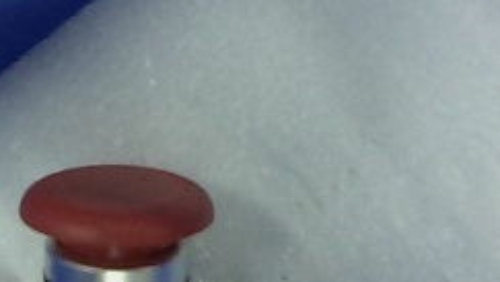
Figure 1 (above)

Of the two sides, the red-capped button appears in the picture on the left.
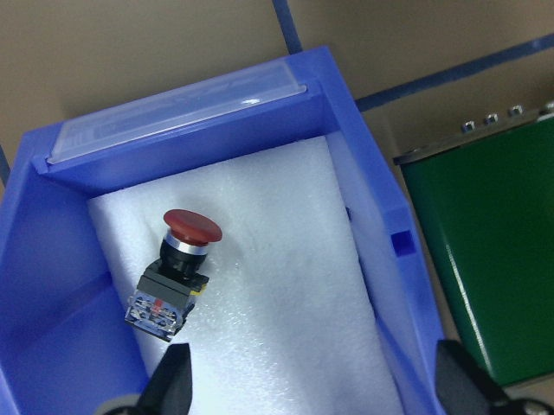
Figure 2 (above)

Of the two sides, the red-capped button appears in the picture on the left.
